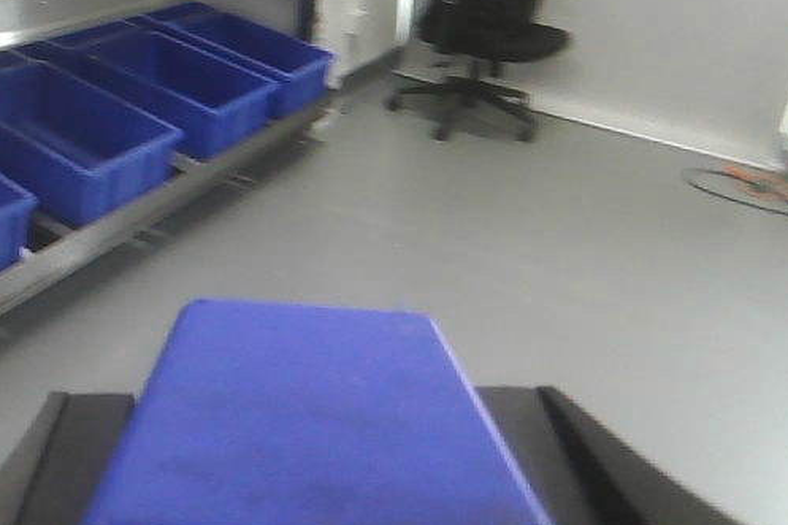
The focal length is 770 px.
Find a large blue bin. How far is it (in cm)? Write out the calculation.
Pixel: (311, 478)
Opposite edges: (108, 468), (517, 468)
Span in the image = 517 - 108 = 409 px
Physical span ~ 4.2 cm
Distance = focal length * physical span / span in the image = 770 * 4.2 / 409 = 7.9 cm
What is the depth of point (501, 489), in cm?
7.6
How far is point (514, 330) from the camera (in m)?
1.968
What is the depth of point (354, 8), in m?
3.172
